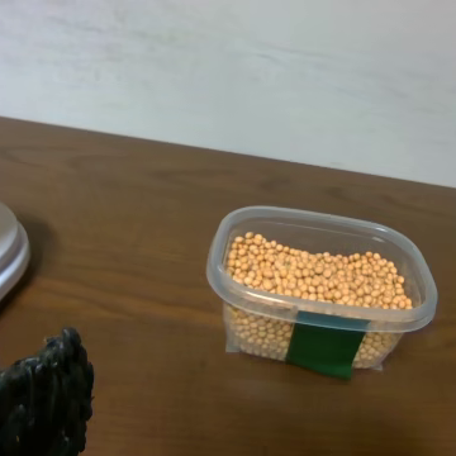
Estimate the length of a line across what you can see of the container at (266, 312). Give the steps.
Actual size ≈ 15.3 cm
Opposite edges: (207, 275), (435, 303)
Size in the image = √((435 − 207)² + (303 − 275)²) = 230 px
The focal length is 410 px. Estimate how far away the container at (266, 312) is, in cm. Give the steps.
Distance from the camera = focal length × actual size / size in the image = 410 × 15.3 / 230 = 27.3 cm
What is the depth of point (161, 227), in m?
0.42
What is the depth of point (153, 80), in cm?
56.1
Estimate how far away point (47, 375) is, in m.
0.08
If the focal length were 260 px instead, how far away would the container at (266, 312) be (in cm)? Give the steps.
Distance from the camera = focal length × actual size / size in the image = 260 × 15.3 / 230 = 17.3 cm
